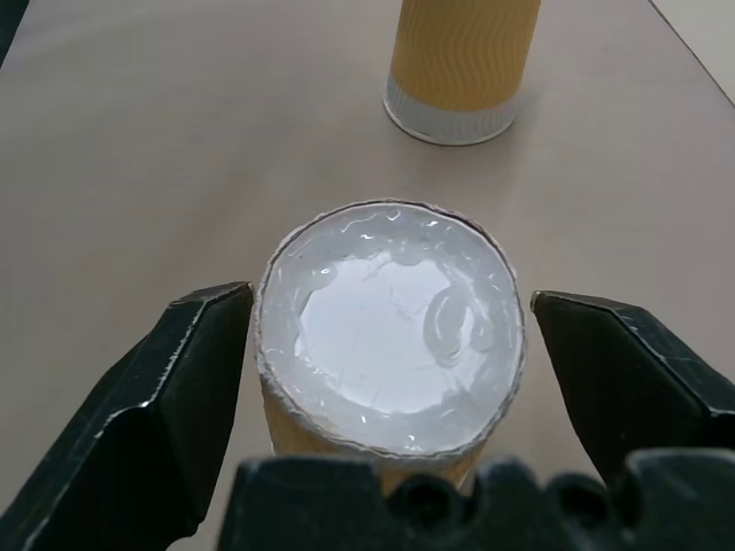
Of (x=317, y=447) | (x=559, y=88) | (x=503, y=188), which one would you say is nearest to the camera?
(x=317, y=447)

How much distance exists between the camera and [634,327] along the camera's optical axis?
0.071m

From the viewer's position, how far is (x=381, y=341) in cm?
8.3

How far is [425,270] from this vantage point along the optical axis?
92mm

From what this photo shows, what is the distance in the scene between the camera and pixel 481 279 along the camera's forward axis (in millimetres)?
89

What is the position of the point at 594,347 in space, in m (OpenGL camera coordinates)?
(0.041, -0.013, -0.081)

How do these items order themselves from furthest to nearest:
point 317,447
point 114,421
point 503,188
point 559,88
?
point 559,88 > point 503,188 > point 317,447 > point 114,421

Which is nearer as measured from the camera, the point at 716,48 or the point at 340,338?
the point at 340,338

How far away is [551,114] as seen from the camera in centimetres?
23.7

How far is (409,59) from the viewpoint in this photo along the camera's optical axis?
20.0cm

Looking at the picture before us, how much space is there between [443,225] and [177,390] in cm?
6.1

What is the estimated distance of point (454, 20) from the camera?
0.176 metres

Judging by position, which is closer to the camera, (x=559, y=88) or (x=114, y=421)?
(x=114, y=421)

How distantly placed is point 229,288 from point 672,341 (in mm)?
80

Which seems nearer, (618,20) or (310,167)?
(310,167)

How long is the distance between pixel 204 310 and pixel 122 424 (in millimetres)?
26

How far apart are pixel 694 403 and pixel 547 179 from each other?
0.563ft

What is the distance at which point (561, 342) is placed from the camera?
94 mm

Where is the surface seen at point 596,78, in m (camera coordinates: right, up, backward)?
(0.131, 0.109, -0.254)

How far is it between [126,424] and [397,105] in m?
0.196

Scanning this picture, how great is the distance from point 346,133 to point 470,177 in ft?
0.209

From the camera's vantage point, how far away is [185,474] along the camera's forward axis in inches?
2.47

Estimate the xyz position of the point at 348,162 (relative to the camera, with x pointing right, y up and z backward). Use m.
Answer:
(-0.006, 0.051, -0.212)
